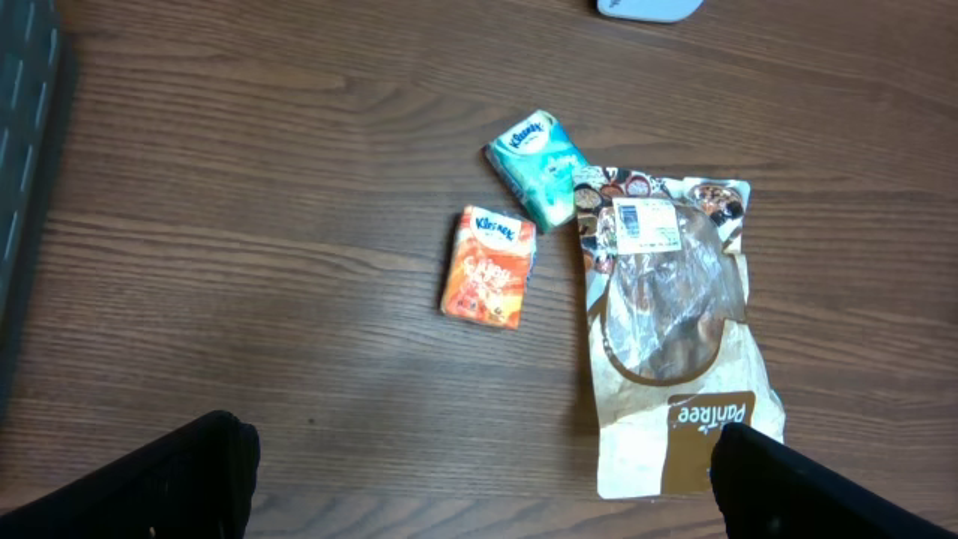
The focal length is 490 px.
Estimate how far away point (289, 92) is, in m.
0.33
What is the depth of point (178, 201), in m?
0.31
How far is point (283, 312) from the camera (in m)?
0.31
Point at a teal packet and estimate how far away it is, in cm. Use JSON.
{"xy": [533, 156], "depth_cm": 33.8}
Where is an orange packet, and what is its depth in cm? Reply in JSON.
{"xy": [494, 252], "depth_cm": 31.9}
